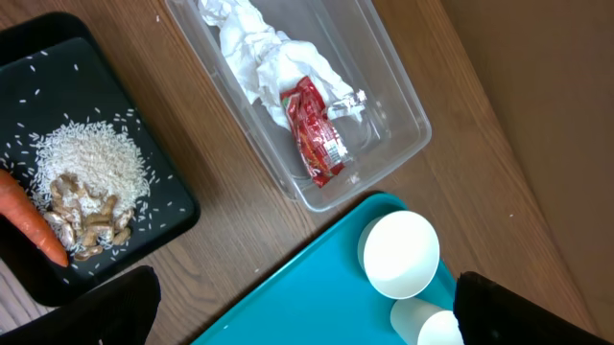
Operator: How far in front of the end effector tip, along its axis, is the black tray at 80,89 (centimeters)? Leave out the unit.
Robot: 29.2
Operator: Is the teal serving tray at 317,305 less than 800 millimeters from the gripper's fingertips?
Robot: Yes.
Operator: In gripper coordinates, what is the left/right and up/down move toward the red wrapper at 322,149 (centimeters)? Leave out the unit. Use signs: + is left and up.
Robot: (-1.9, -8.1)
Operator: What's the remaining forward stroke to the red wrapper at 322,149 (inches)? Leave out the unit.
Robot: 12.3
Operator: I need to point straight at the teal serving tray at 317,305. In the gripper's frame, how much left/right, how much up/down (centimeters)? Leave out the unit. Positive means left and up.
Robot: (-1.3, -28.9)
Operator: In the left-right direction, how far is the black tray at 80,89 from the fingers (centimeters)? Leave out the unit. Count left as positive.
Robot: +26.4
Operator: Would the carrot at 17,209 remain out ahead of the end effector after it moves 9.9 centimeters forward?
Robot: Yes.
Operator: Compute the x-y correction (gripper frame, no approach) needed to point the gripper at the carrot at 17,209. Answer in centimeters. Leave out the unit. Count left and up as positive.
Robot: (+30.6, -10.5)
